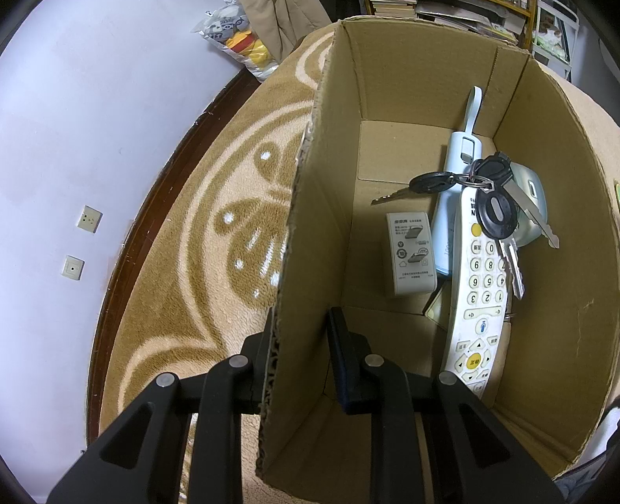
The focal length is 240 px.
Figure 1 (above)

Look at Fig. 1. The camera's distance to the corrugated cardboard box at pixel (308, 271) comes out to 0.089 m.
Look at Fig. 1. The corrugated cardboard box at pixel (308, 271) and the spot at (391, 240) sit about 0.054 m from each other.
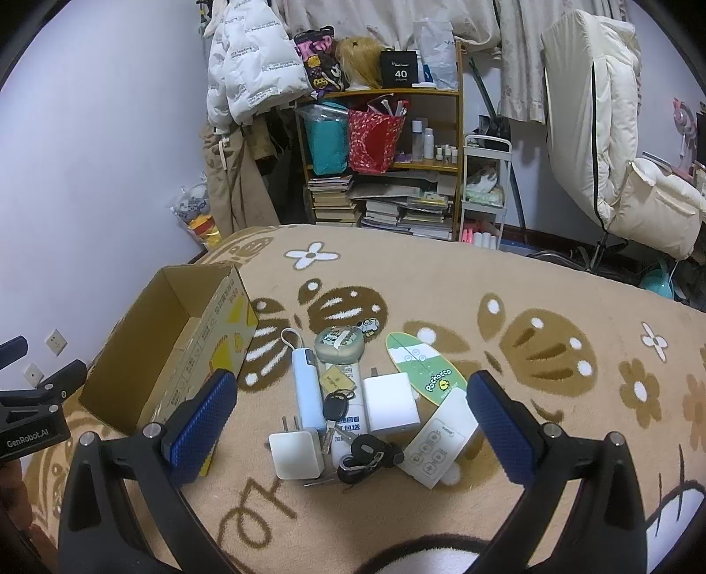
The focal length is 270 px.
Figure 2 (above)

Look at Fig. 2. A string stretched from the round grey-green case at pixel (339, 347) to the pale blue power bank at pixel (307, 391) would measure 0.063 m.
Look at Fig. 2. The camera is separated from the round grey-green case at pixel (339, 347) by 0.311 m.
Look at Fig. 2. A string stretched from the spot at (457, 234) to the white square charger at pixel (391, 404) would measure 1.029 m.
